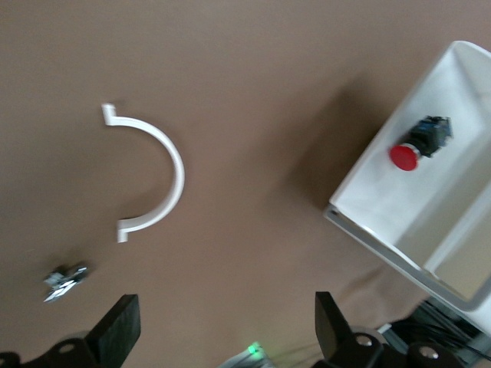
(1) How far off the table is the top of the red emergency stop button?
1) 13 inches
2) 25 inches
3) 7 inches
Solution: 3
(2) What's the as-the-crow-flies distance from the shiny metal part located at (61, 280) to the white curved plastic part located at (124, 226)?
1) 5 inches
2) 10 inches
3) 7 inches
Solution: 1
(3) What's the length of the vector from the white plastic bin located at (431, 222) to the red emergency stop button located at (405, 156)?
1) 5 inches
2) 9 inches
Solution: 1
